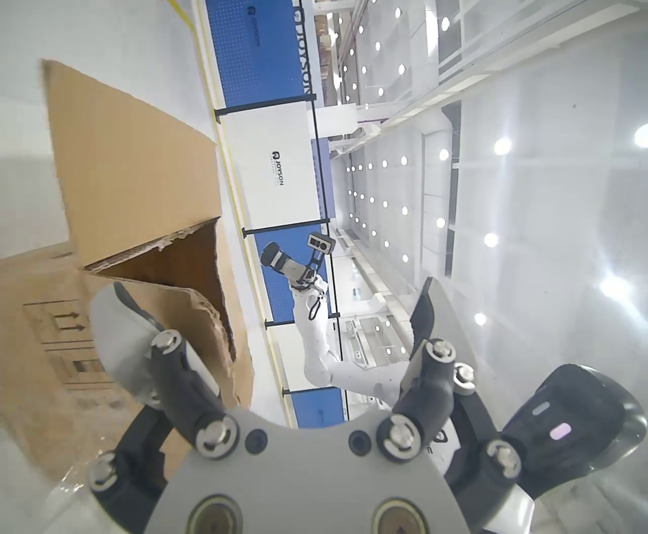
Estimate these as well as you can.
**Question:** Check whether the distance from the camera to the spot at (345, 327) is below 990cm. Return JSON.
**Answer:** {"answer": true}

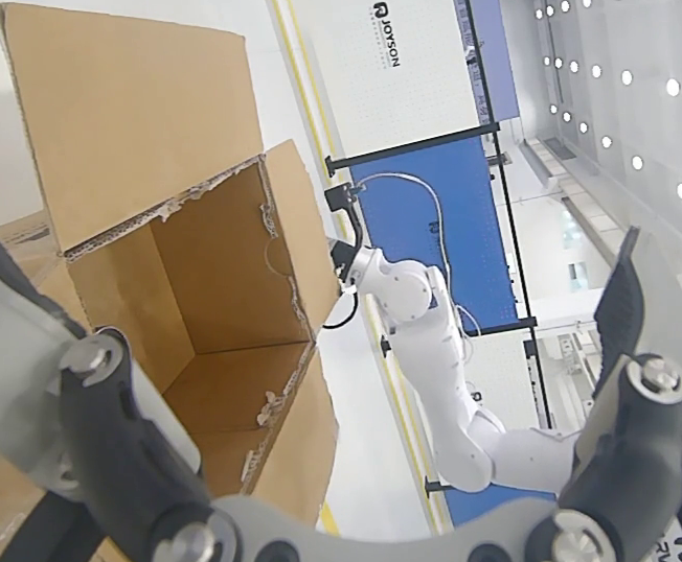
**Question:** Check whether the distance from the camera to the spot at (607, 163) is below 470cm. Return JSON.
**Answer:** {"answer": false}

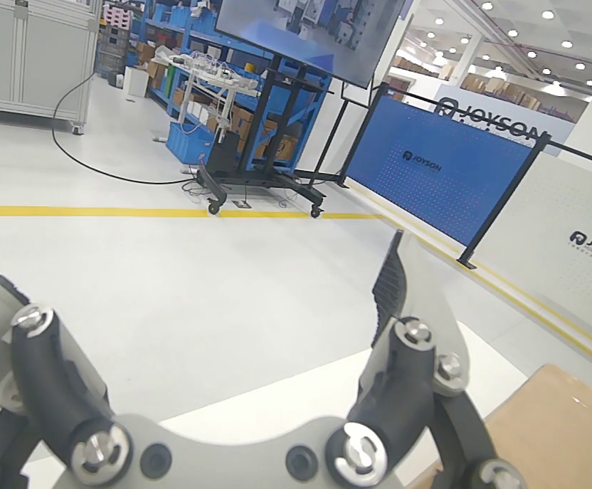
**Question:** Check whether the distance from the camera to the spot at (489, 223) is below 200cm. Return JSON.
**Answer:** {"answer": false}

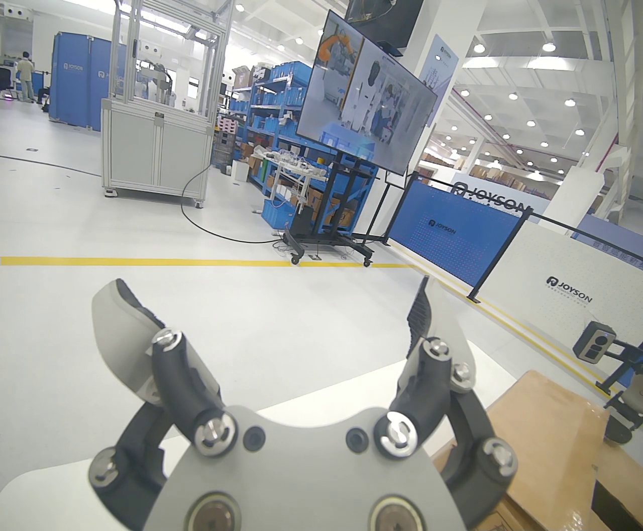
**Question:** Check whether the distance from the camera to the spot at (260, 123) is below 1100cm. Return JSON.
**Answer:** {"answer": true}

